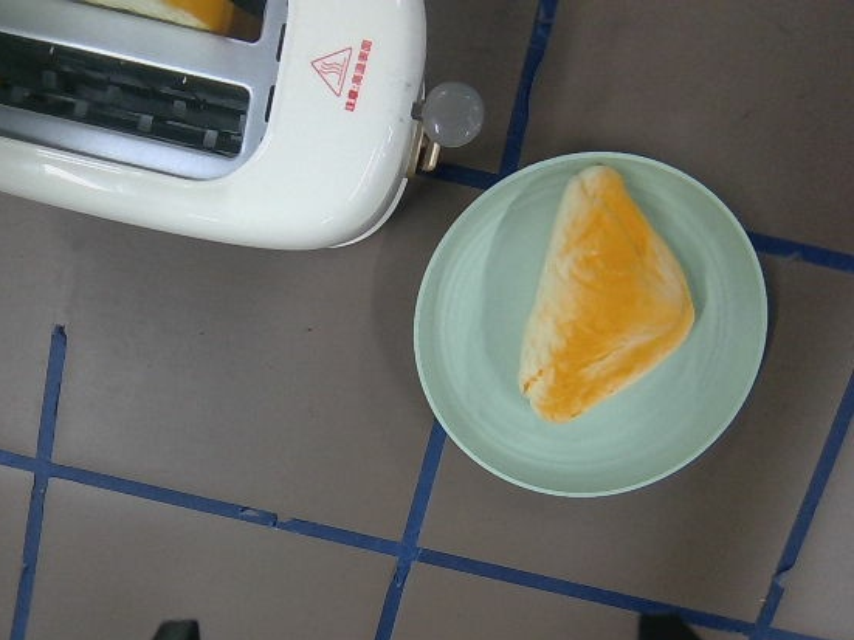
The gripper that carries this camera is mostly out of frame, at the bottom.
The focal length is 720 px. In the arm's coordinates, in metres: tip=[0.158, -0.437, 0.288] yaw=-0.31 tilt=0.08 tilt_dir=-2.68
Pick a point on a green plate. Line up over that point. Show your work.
Green plate: at (482, 388)
Going straight down, the gripper lands at: (408, 396)
Gap right in the image ≈ 0.045 m
Gap up in the image ≈ 0.007 m
Image right, in the arm's axes = (cos(yaw), sin(yaw)) = (cos(-0.31), sin(-0.31)) = (0.952, -0.305)
Image up, in the arm's axes = (-sin(yaw), cos(yaw)) = (0.305, 0.952)
Move = gap right · image right + gap up · image up = 0.045 · (0.952, -0.305) + 0.007 · (0.305, 0.952) = (0.045, -0.007) m
Target = tip + move = (0.158, -0.437) + (0.045, -0.007) = (0.203, -0.444) m
Distance to move = √(0.045² + (-0.007)²) = 0.046 m
Lined up before the move (within 0.02 m)? 0.046 ≥ 0.02, so no
